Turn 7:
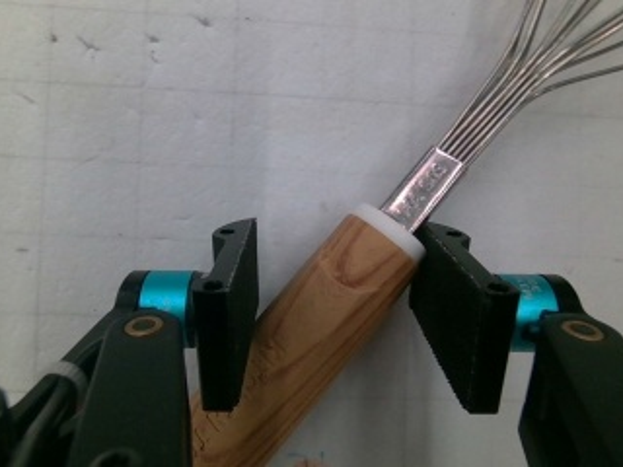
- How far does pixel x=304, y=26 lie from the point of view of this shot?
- 4.4 in
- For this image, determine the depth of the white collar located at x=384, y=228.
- 3.6 in
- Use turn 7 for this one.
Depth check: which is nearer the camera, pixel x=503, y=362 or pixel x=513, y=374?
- pixel x=503, y=362
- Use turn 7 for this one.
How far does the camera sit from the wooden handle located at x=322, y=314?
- 3.8 in
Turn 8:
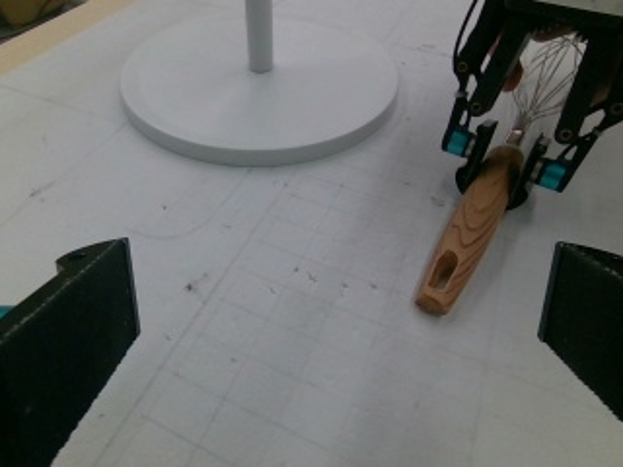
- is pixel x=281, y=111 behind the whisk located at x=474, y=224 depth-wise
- yep
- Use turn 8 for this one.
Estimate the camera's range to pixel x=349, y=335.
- 7.4 in
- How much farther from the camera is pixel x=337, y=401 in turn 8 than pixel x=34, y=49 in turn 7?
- 2.5 in
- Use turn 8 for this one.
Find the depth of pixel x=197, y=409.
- 6.4 in
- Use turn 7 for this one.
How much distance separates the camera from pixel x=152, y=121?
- 4.2 in
